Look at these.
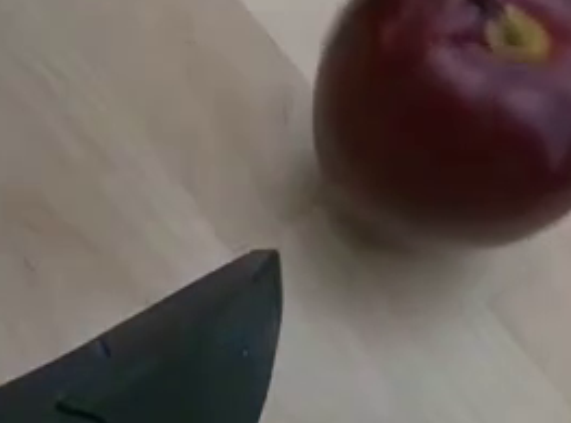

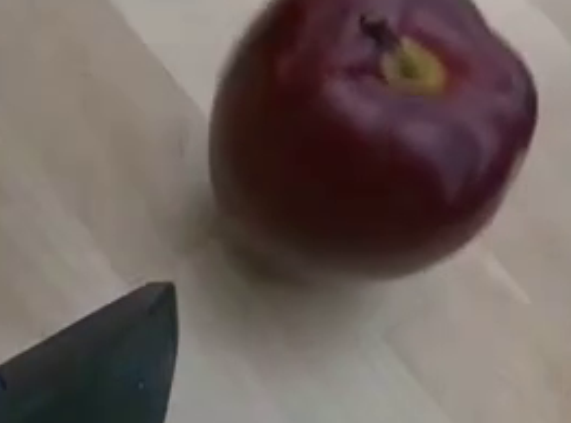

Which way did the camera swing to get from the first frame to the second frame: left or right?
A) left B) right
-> B
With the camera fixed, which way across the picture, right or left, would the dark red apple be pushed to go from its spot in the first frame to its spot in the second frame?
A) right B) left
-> B
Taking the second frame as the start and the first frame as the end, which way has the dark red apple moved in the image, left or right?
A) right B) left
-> A
